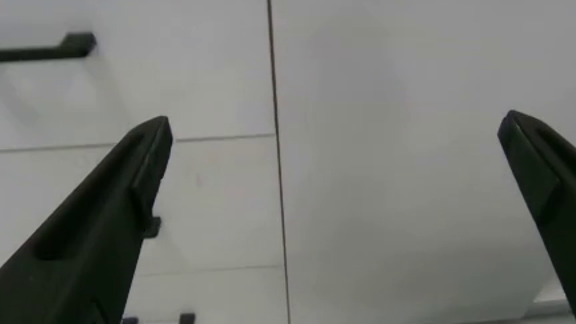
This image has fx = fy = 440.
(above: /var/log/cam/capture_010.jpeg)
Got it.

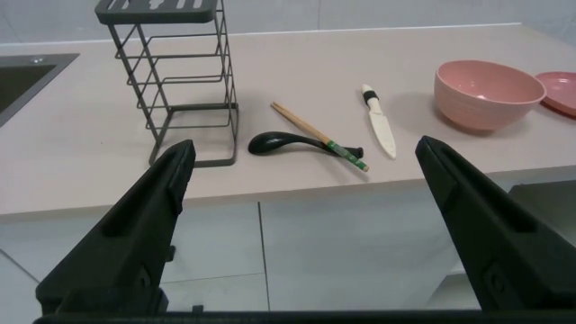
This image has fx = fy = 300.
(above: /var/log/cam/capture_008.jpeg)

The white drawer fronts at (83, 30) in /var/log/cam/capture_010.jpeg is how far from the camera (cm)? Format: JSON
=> {"result_cm": 33.9}
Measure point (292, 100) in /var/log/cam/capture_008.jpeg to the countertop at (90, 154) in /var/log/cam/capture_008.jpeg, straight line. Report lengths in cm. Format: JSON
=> {"result_cm": 33.3}
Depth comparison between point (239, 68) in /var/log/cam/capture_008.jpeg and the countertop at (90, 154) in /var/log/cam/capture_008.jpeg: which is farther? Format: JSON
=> {"result": "point (239, 68) in /var/log/cam/capture_008.jpeg"}
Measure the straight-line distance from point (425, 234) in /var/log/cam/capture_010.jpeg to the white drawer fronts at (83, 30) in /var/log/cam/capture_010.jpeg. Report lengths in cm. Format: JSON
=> {"result_cm": 43.2}
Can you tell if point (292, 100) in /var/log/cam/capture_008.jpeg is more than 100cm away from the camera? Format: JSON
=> {"result": false}
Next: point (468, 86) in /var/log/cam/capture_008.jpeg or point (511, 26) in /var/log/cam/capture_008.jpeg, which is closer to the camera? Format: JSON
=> {"result": "point (468, 86) in /var/log/cam/capture_008.jpeg"}
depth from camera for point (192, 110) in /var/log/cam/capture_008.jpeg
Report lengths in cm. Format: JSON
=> {"result_cm": 50.4}
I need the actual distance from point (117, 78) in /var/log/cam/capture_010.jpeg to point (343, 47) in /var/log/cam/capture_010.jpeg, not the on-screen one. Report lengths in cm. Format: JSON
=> {"result_cm": 19.0}
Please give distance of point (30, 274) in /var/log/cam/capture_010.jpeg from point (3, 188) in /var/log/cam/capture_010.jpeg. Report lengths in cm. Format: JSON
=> {"result_cm": 44.7}
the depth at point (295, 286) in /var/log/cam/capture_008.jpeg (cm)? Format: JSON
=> {"result_cm": 58.8}
